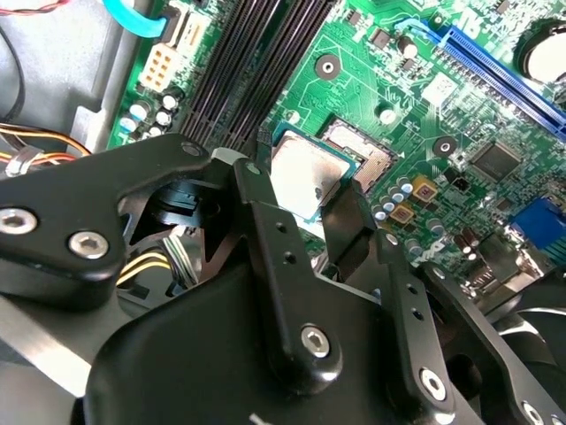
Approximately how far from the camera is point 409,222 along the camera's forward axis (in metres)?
0.212

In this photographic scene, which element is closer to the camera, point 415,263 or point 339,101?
point 339,101

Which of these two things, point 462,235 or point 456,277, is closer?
point 462,235

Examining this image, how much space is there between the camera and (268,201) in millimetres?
102

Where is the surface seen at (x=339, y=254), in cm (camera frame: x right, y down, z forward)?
(2.2, 1.7, 13.6)

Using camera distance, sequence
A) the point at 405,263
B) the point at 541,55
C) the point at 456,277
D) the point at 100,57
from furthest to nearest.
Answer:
the point at 456,277 > the point at 100,57 > the point at 541,55 > the point at 405,263

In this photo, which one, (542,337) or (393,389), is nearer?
(393,389)

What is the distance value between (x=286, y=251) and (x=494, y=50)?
144 mm

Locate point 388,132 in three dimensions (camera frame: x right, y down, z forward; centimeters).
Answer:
(5.5, -4.0, 18.1)

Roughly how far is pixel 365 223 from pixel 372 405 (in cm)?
7.2

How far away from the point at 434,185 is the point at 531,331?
0.087m

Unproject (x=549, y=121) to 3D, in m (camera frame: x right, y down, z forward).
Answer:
(0.127, -0.042, 0.164)

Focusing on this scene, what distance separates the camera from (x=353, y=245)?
132mm

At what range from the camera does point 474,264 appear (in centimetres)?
22.7

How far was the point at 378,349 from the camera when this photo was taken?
3.15 inches

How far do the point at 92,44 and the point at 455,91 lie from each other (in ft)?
0.603

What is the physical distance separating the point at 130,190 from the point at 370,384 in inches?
2.65

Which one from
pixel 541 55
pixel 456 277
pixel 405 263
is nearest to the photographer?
pixel 405 263

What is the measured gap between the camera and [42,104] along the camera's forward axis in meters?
0.197

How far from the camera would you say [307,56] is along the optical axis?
0.162 meters

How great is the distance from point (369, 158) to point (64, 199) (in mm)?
150

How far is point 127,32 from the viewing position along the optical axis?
0.170 meters

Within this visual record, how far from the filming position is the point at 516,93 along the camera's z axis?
15.9 centimetres
